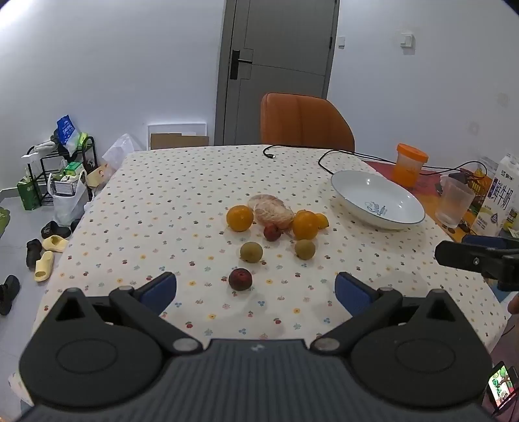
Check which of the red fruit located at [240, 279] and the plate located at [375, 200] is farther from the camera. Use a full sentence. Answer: Given the red fruit located at [240, 279] and the plate located at [375, 200], the farther one from the lens is the plate.
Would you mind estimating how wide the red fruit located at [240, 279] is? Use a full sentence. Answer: To grasp the red fruit located at [240, 279], the gripper must open about 1.0 inches.
